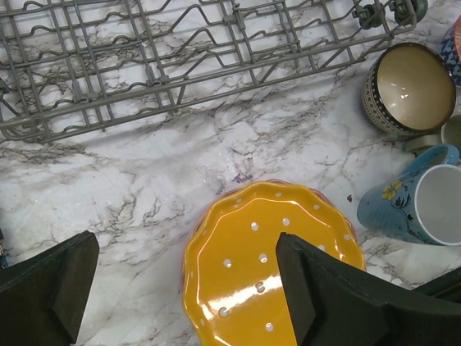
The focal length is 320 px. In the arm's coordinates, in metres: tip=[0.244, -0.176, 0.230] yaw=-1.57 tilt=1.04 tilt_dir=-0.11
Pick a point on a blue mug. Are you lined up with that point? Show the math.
Blue mug: pixel (414, 208)
Where the gripper would land, going straight down: (158, 246)
Gap right in the picture ≈ 0.239 m
Gap up in the picture ≈ 0.035 m
Picture right, in the arm's axes = (cos(yaw), sin(yaw)) = (cos(-1.57), sin(-1.57)) = (0.001, -1.000)
Picture up, in the arm's axes = (-sin(yaw), cos(yaw)) = (1.000, 0.001)
Move = gap right × picture right + gap up × picture up = 0.239 × (0.001, -1.000) + 0.035 × (1.000, 0.001) = (0.035, -0.239) m
Goal = tip + move = (0.244, -0.176) + (0.035, -0.239) = (0.279, -0.415) m
Length of the move = √(0.035² + (-0.239)²) = 0.242 m
Lined up (within 0.02 m)? 0.242 ≥ 0.02, so no
